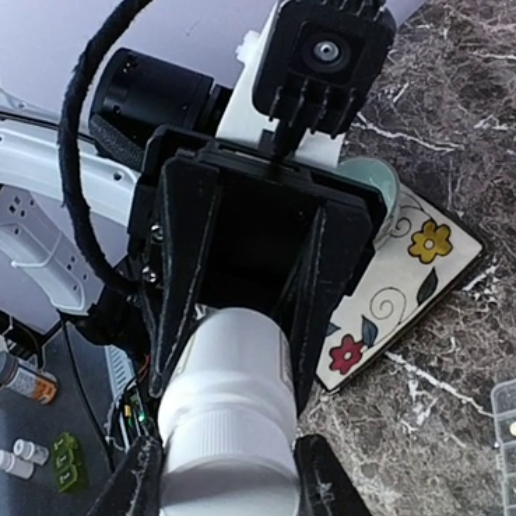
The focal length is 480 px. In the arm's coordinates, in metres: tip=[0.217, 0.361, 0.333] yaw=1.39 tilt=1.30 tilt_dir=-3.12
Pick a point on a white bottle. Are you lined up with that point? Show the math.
White bottle: pixel (230, 484)
Where the gripper would land if lowered vertically: (229, 456)
Offset right in the image ~ 0.008 m
Offset up in the image ~ -0.010 m
Image right, in the arm's axes = (cos(yaw), sin(yaw)) = (cos(1.39), sin(1.39)) = (0.180, 0.984)
Image up, in the arm's axes = (-sin(yaw), cos(yaw)) = (-0.984, 0.180)
Move = offset right * image right + offset up * image up = 0.008 * (0.180, 0.984) + (-0.010) * (-0.984, 0.180) = (0.011, 0.006) m
New position = tip + move = (0.217, 0.361) + (0.011, 0.006) = (0.228, 0.367) m
Length of the move = sqrt(0.011**2 + 0.006**2) = 0.013 m
Lined up (within 0.02 m)? 0.013 < 0.02, so yes
